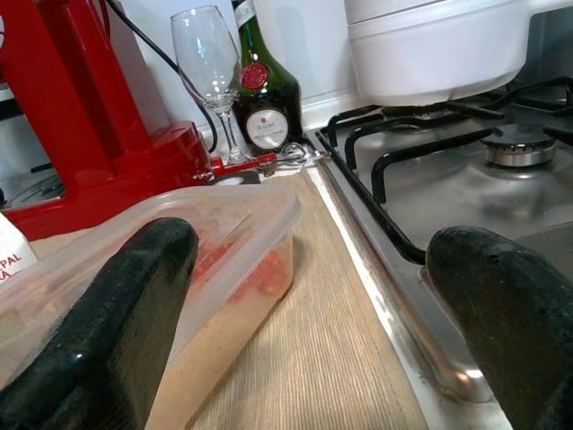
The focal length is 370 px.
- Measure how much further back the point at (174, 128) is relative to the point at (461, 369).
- 36.0 centimeters.
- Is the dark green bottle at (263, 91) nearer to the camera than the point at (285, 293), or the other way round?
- The point at (285, 293).
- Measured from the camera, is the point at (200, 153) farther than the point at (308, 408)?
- Yes.
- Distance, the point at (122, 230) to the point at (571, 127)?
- 38.3 centimeters.
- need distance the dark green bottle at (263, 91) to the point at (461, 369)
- 41.4 centimeters.
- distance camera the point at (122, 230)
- 24.6 centimeters.
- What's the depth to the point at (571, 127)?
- 32.8 centimeters.
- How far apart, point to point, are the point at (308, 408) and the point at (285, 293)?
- 8.1 centimeters.
